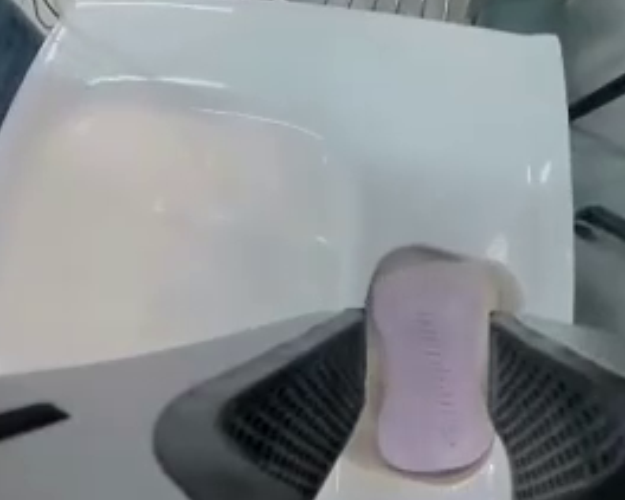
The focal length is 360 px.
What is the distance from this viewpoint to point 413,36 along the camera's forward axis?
0.638 feet

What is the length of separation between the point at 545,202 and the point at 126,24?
309 mm

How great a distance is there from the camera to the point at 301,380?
0.098m

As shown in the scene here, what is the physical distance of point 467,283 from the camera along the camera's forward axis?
0.515ft

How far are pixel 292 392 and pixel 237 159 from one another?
0.165 m

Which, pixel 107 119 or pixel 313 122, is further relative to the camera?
pixel 107 119

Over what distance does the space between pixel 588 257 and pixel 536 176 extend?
568mm

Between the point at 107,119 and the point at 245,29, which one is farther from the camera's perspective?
the point at 107,119

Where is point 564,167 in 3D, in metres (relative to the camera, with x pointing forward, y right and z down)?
(0.161, 0.137, -0.040)

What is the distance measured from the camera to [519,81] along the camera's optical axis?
17.2 centimetres

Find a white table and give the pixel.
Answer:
[157, 214]

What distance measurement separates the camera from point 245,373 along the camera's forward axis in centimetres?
8.7

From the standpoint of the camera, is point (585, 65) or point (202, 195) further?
point (585, 65)

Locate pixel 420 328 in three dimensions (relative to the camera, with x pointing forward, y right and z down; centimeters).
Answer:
(15.9, 4.6, 3.6)

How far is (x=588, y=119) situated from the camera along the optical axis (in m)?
0.597

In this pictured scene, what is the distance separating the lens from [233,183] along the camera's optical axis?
229mm

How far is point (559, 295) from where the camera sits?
0.162 metres

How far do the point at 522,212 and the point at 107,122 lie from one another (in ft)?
0.940
